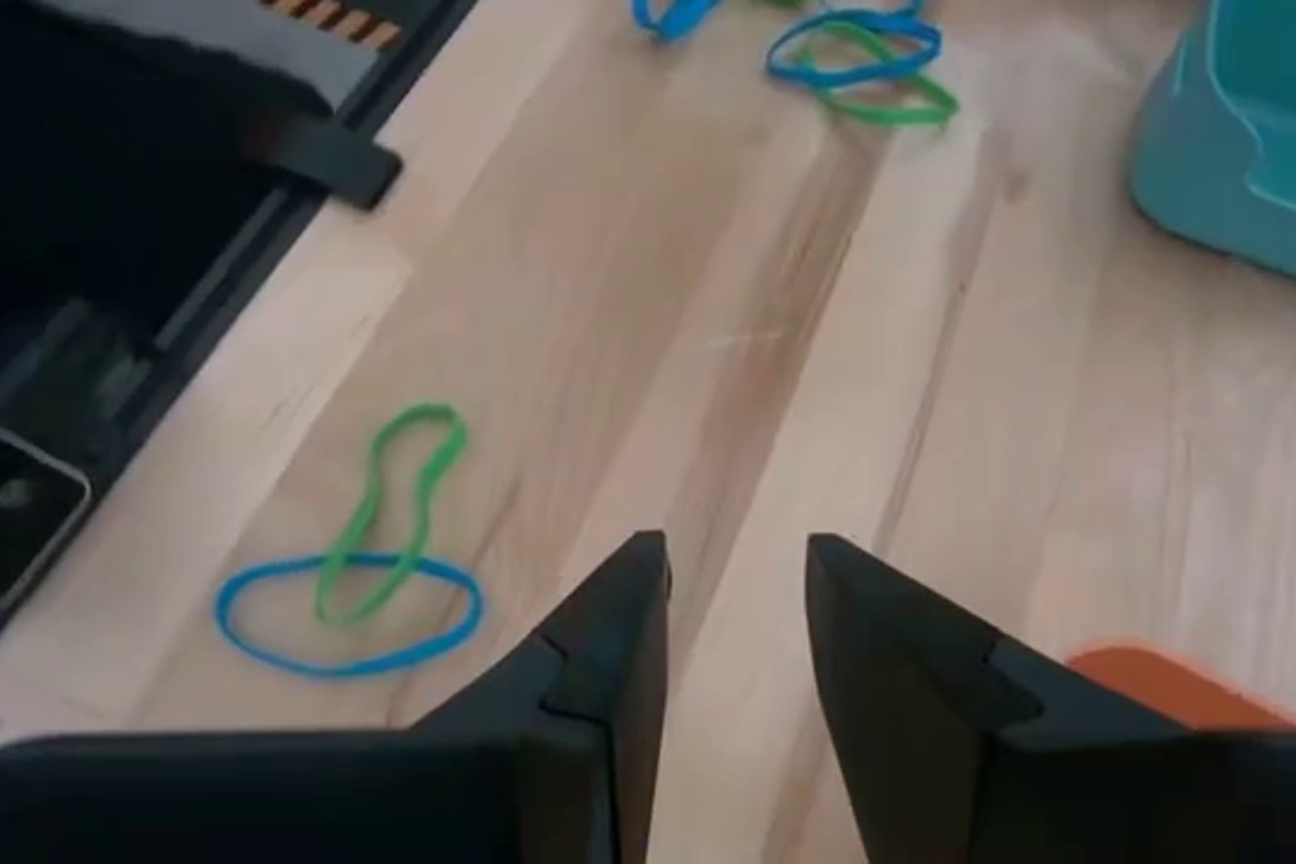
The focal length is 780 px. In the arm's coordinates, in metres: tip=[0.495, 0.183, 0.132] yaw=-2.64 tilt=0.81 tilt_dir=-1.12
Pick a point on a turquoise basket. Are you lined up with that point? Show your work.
Turquoise basket: pixel (1280, 147)
Spot straight below the gripper: (674, 695)
Error right in the picture ≈ 0.261 m
Error up in the picture ≈ 0.224 m
Picture right, in the arm's axes = (cos(yaw), sin(yaw)) = (cos(-2.64), sin(-2.64)) = (-0.877, -0.481)
Picture up, in the arm's axes = (-sin(yaw), cos(yaw)) = (0.481, -0.877)
Move = error right × picture right + error up × picture up = 0.261 × (-0.877, -0.481) + 0.224 × (0.481, -0.877) = (-0.121, -0.322) m
Goal = tip + move = (0.495, 0.183) + (-0.121, -0.322) = (0.374, -0.139) m
Distance to move = √((-0.121)² + (-0.322)²) = 0.344 m
Lined up (within 0.02 m)? 0.344 ≥ 0.02, so no
